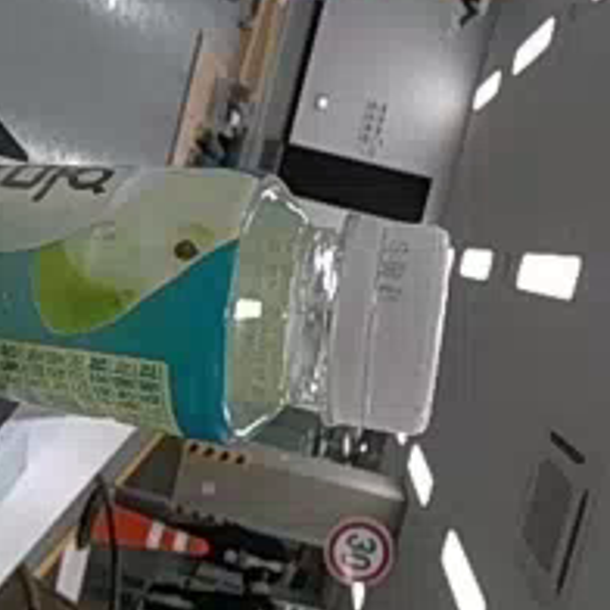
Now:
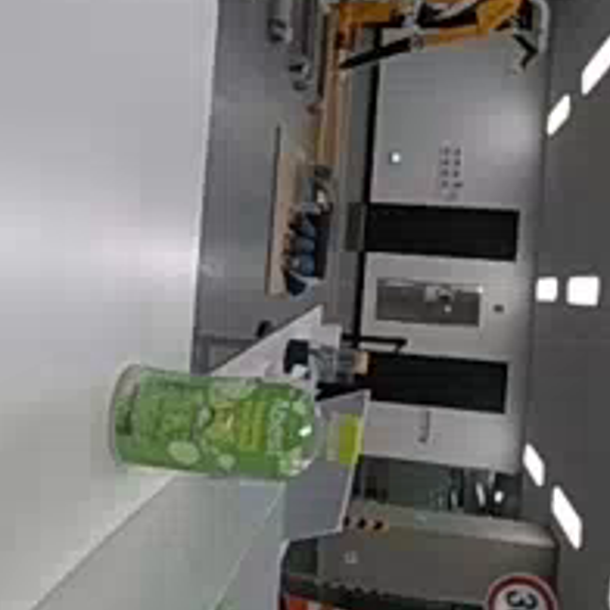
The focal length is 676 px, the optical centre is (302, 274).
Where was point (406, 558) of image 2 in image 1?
[262, 494]
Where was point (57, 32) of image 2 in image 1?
out of view
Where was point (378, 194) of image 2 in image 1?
[298, 135]
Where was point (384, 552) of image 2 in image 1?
[242, 486]
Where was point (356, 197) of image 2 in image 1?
[276, 134]
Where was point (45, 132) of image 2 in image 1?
out of view
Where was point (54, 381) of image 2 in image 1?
out of view
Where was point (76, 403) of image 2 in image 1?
out of view
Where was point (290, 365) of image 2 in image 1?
hidden
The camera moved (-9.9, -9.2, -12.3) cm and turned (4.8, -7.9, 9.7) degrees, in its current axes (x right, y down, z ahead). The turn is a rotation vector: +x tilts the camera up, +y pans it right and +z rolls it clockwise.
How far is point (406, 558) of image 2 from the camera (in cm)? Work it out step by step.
Match in image 1: (262, 494)
Lens distortion: small
Without the rotation = (262, 494) rotated by (-4.8, 7.9, -9.7) degrees = (399, 555)
Shift in x = 399 − 406 = -7 px, too small to triangulate
Depth by eye ≈ 780.1 cm
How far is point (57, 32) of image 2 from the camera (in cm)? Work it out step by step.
Match in image 1: out of view, so can't triangulate
Depth by eye ≈ 34.4 cm
